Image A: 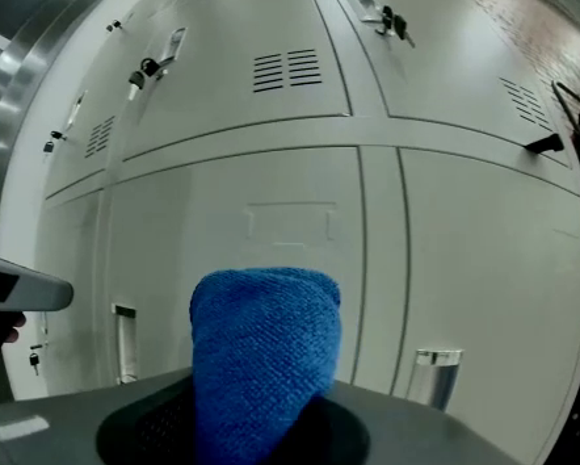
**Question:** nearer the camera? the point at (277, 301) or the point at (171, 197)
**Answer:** The point at (277, 301).

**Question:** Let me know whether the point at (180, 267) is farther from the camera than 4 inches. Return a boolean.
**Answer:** True

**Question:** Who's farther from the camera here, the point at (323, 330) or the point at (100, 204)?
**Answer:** The point at (100, 204).

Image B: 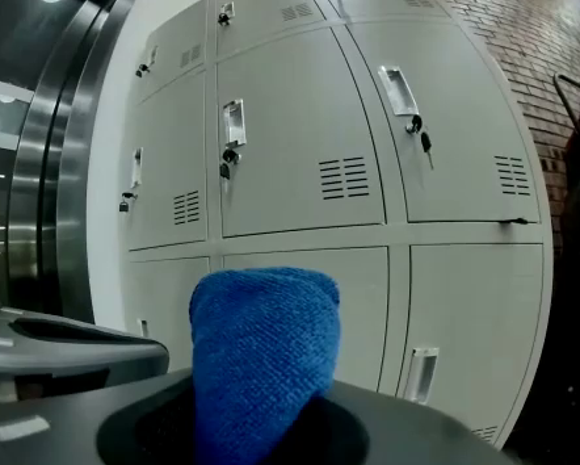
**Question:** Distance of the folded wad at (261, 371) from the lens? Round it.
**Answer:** About 2 inches.

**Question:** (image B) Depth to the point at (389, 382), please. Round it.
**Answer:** About 10 inches.

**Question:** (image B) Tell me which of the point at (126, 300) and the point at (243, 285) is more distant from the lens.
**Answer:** The point at (126, 300).

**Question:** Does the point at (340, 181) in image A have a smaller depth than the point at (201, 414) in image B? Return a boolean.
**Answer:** False

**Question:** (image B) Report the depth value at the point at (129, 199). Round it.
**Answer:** About 16 inches.

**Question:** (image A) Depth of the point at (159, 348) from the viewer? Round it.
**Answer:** About 5 inches.

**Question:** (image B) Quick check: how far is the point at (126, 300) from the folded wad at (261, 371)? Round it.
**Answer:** About 21 inches.

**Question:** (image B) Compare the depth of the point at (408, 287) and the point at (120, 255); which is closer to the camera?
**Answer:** The point at (408, 287).

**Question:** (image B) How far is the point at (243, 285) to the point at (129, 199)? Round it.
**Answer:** About 21 inches.

